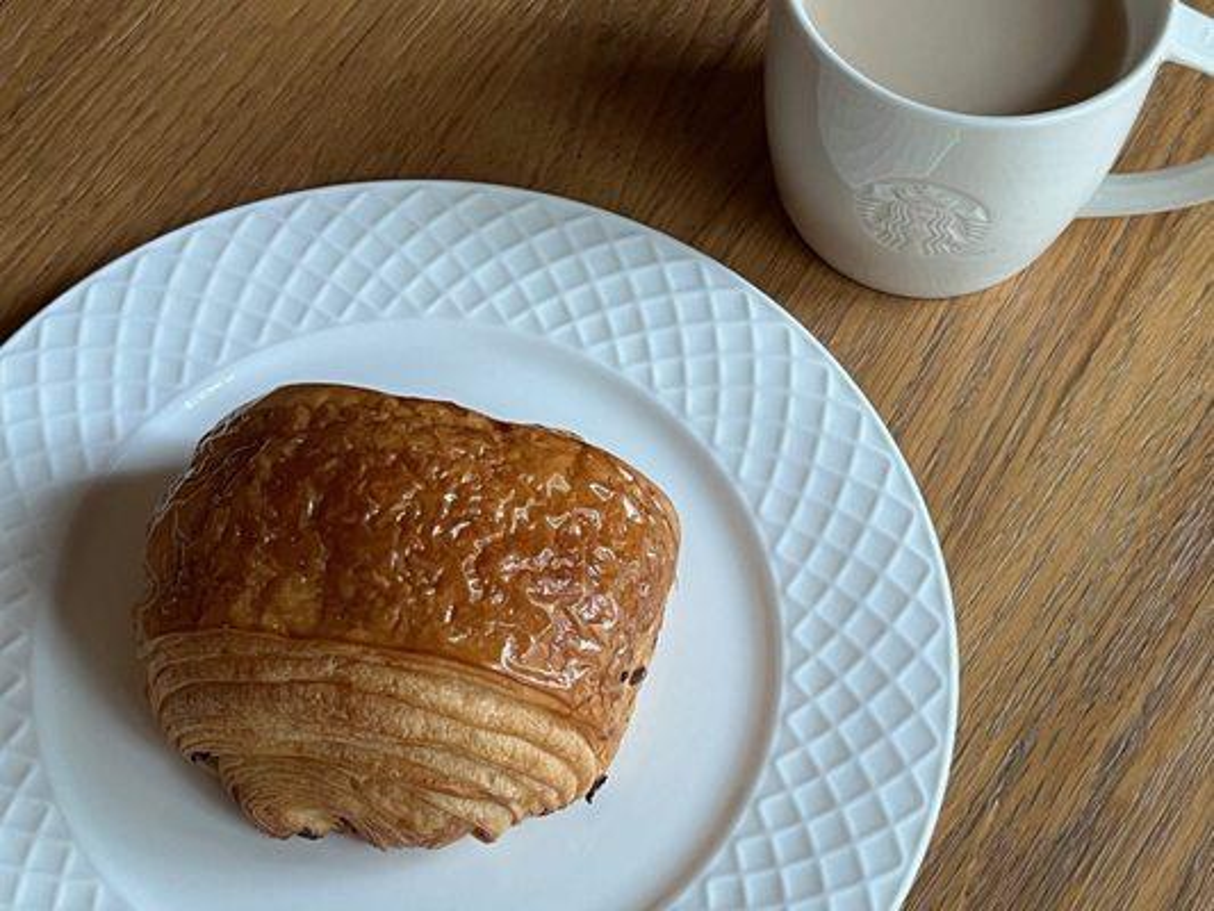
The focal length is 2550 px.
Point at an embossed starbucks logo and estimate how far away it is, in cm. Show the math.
Pixel: (921, 217)
Edges: (857, 203), (989, 228)
Size in the image = sqrt((989 - 857)**2 + (228 - 203)**2) = 134 px
Real size ~ 3.3 cm
Distance = focal length * real size / size in the image = 2550 * 3.3 / 134 = 62.8 cm
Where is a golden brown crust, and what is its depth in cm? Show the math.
Pixel: (402, 613)
Edges: (137, 613), (661, 613)
Size in the image = 661 - 137 = 524 px
Real size ~ 11.5 cm
Distance = focal length * real size / size in the image = 2550 * 11.5 / 524 = 56.0 cm
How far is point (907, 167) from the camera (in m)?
0.603
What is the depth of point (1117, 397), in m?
0.658
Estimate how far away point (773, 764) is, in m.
0.593
